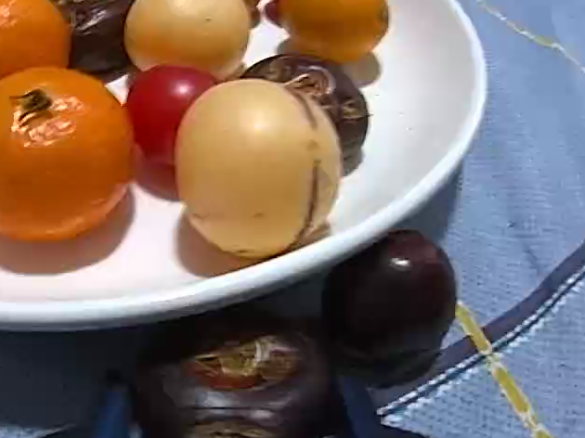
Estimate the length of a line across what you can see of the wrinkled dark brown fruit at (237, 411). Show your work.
Actual size ≈ 3.8 cm
Endpoints: (139, 425), (328, 399)
Size in the image = sqrt((328 - 139)^2 + (425 - 399)^2) = 191 px
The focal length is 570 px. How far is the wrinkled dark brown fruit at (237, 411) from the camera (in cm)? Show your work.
Distance from the camera = focal length * actual size / size in the image = 570 * 3.8 / 191 = 11.3 cm
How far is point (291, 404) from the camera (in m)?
0.107
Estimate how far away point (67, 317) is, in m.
0.101
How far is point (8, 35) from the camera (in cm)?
14.3
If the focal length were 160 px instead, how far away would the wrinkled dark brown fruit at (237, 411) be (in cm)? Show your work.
Distance from the camera = focal length * actual size / size in the image = 160 * 3.8 / 191 = 3.2 cm
